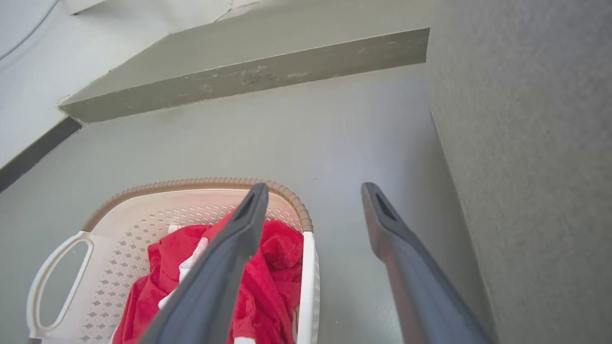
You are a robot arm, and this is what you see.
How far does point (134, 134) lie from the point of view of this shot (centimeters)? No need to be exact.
Maybe 59 cm.

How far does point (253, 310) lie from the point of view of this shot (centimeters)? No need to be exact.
Maybe 22 cm.

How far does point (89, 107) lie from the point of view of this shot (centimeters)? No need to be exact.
Maybe 62 cm.

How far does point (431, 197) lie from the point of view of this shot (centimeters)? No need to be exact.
Maybe 33 cm.

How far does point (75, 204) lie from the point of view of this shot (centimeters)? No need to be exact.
Maybe 51 cm.

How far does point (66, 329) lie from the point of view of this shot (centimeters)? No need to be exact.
Maybe 24 cm.

